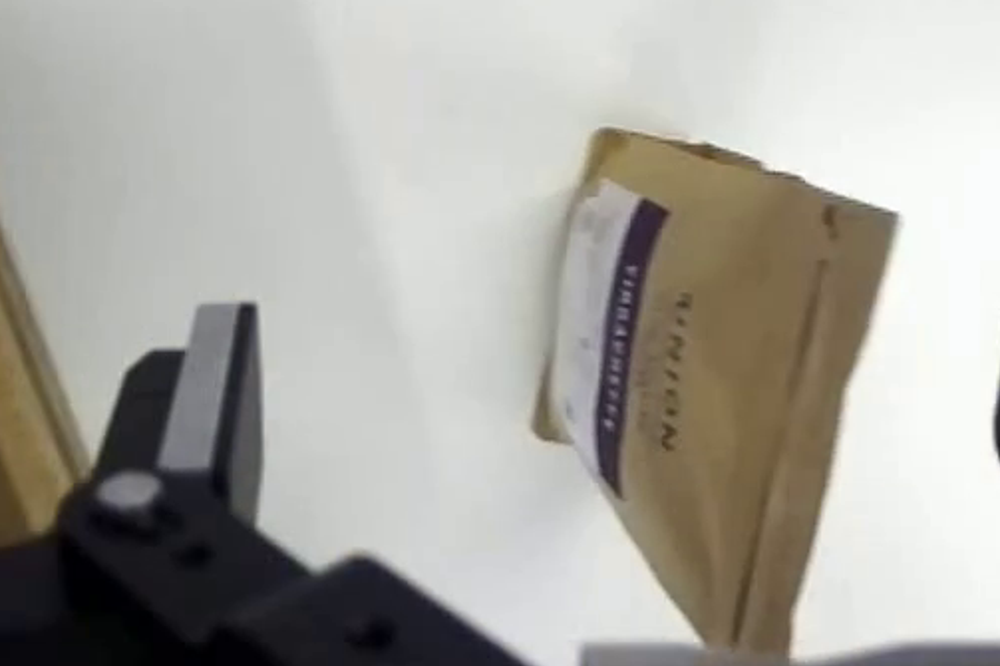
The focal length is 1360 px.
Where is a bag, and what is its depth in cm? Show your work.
Position in the image: (724, 263)
Edges: (647, 559), (747, 159)
Size in the image = √((747 - 647)² + (559 - 159)²) = 412 px
Actual size ≈ 12.2 cm
Distance = focal length × actual size / size in the image = 1360 × 12.2 / 412 = 40.3 cm
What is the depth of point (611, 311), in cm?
43.7
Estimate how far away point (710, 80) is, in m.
0.511
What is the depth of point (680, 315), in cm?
39.0
